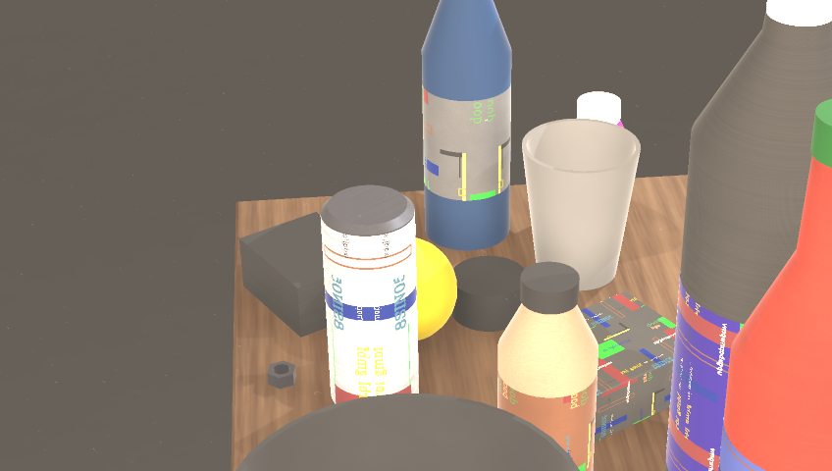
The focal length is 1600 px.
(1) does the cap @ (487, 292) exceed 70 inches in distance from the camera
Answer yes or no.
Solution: No
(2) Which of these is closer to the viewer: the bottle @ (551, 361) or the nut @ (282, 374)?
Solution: The bottle
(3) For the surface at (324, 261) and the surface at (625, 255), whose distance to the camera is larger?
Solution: The surface at (625, 255)
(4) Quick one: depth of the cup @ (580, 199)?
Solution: 40.1 inches
